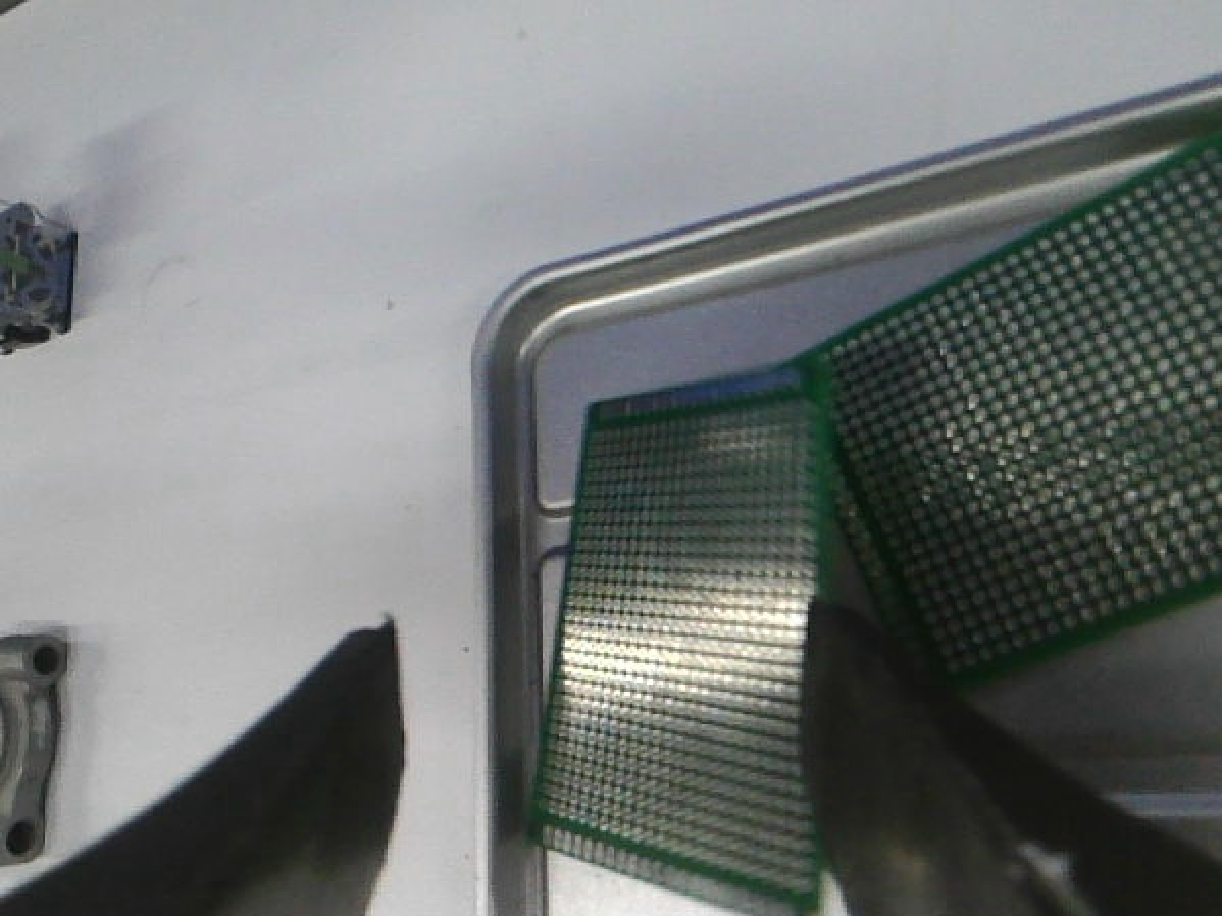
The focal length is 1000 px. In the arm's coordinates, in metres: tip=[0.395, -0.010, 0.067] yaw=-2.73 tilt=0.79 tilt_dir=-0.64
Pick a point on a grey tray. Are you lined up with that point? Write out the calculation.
Grey tray: at (721, 296)
Going straight down, the gripper lands at: (756, 701)
Offset right in the picture ≈ -0.003 m
Offset up in the picture ≈ 0.073 m
Picture right, in the arm's axes = (cos(yaw), sin(yaw)) = (cos(-2.73), sin(-2.73)) = (-0.916, -0.400)
Picture up, in the arm's axes = (-sin(yaw), cos(yaw)) = (0.400, -0.916)
Move = offset right * picture right + offset up * picture up = -0.003 * (-0.916, -0.400) + 0.073 * (0.400, -0.916) = (0.032, -0.066) m
New position = tip + move = (0.395, -0.010) + (0.032, -0.066) = (0.427, -0.076) m
Length of the move = sqrt(0.032^2 + (-0.066)^2) = 0.073 m
Lined up (within 0.02 m)? 0.073 >= 0.02, so no
